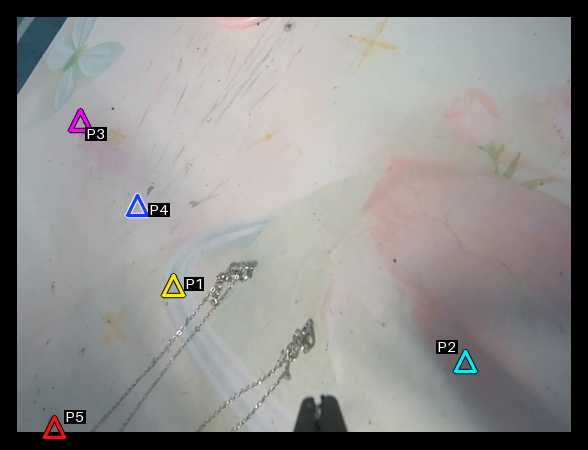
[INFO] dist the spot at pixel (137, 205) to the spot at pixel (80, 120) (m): 0.118
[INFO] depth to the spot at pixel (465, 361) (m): 0.123
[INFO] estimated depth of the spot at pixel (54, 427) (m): 0.207
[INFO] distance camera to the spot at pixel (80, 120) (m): 0.286
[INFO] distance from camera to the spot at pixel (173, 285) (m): 0.196
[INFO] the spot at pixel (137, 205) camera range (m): 0.227
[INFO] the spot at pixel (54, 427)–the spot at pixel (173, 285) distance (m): 0.114
